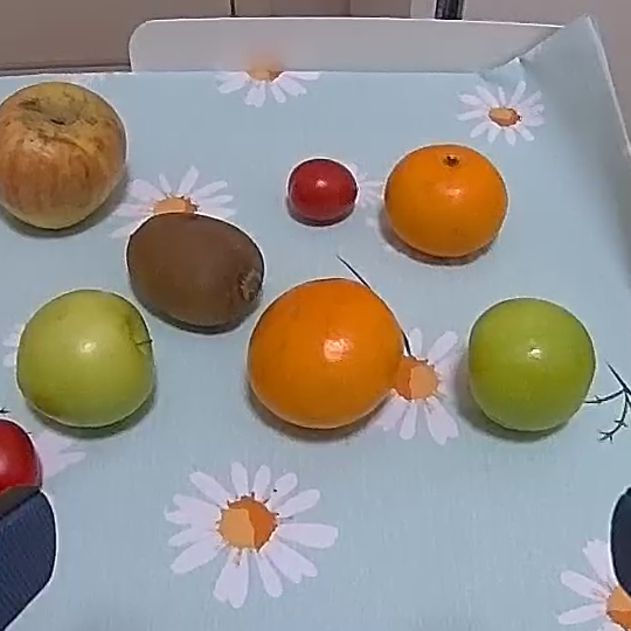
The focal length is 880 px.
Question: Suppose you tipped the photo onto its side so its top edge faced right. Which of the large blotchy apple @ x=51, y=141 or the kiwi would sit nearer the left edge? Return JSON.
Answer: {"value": "the kiwi"}

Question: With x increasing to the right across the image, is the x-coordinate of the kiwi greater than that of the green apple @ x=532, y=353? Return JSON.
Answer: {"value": "no"}

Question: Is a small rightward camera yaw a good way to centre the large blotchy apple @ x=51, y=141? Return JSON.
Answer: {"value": "no"}

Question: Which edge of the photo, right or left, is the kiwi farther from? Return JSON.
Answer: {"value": "right"}

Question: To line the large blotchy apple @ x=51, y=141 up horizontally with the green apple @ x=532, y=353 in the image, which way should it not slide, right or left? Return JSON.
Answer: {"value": "left"}

